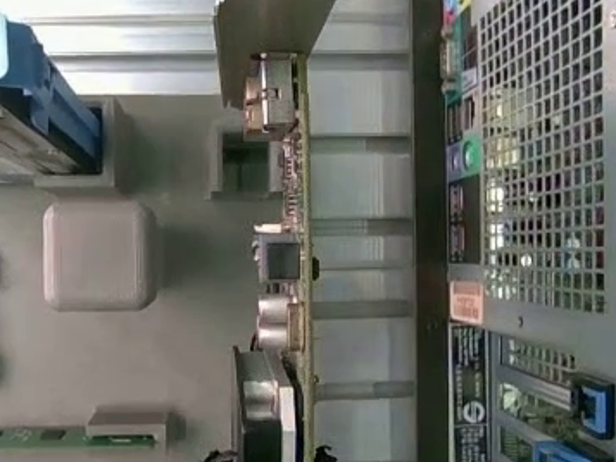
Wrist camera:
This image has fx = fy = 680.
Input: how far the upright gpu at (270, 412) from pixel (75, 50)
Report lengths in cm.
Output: About 25 cm
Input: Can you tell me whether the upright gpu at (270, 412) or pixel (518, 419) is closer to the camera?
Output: The upright gpu at (270, 412)
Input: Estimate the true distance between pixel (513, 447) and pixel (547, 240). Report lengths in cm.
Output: About 12 cm
